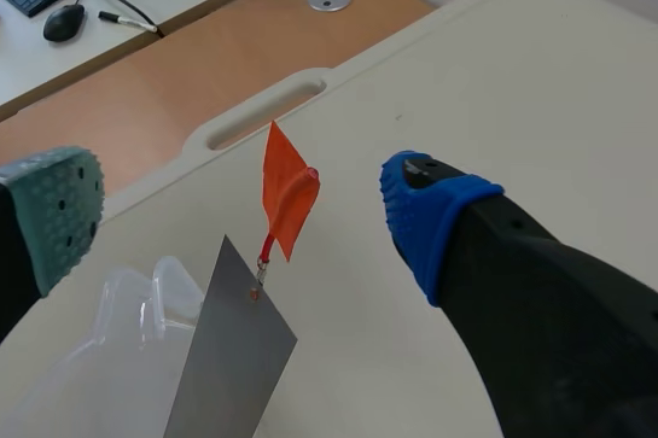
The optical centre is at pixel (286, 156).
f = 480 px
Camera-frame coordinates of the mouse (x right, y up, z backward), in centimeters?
(-39.4, 23.5, -82.9)
